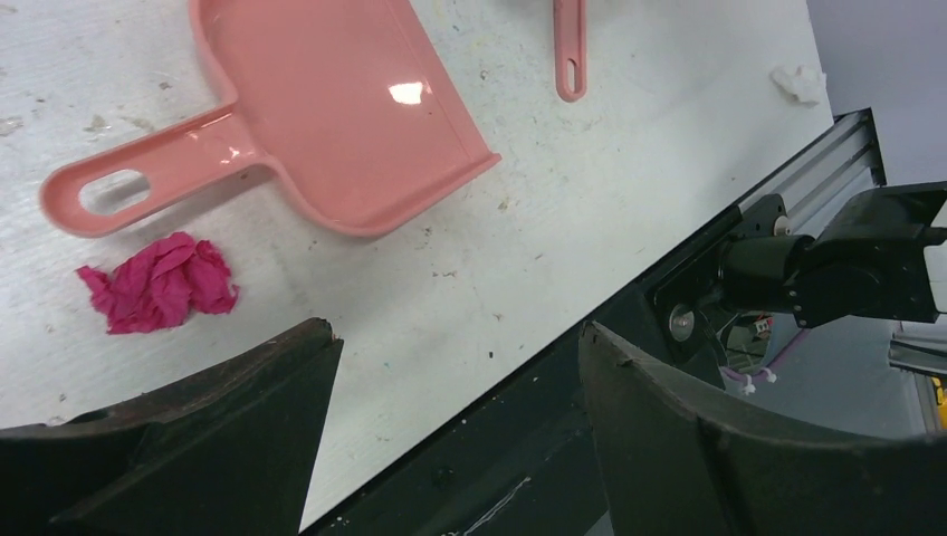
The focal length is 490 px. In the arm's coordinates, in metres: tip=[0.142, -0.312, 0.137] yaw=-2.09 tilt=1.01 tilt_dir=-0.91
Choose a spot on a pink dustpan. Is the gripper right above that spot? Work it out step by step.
Pink dustpan: at (340, 112)
Going straight down, the gripper lands at: (341, 308)
Gap right in the picture ≈ -0.004 m
Gap up in the picture ≈ 0.105 m
Picture right, in the arm's axes = (cos(yaw), sin(yaw)) = (cos(-2.09), sin(-2.09)) = (-0.496, -0.868)
Picture up, in the arm's axes = (-sin(yaw), cos(yaw)) = (0.868, -0.496)
Move = gap right × picture right + gap up × picture up = -0.004 × (-0.496, -0.868) + 0.105 × (0.868, -0.496) = (0.093, -0.049) m
New position = tip + move = (0.142, -0.312) + (0.093, -0.049) = (0.235, -0.361) m
Distance to move = √(0.093² + (-0.049)²) = 0.105 m
Lined up (within 0.02 m)? 0.105 ≥ 0.02, so no
